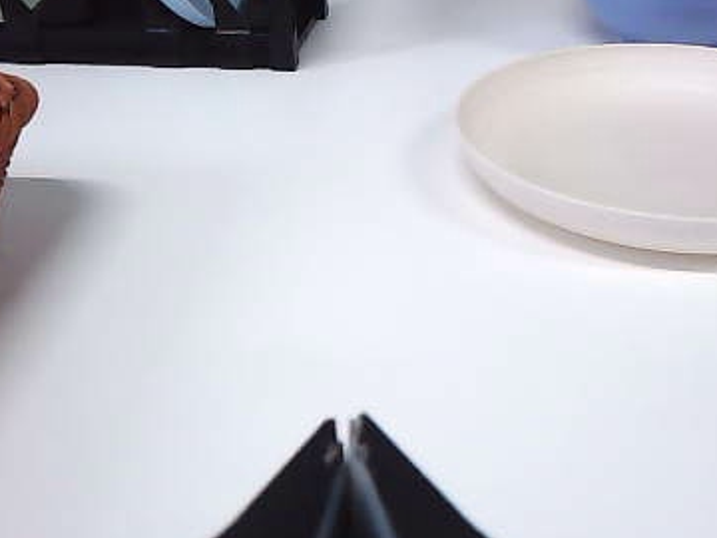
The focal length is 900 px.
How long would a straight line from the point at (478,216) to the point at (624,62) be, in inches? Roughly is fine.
about 6 in
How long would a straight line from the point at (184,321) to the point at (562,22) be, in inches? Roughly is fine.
about 16 in
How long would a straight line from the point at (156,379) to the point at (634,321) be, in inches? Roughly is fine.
about 7 in
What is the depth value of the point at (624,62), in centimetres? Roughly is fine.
about 49 cm
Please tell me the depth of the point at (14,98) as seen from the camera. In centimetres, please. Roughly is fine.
about 37 cm
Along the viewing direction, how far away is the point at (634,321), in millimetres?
about 336 mm
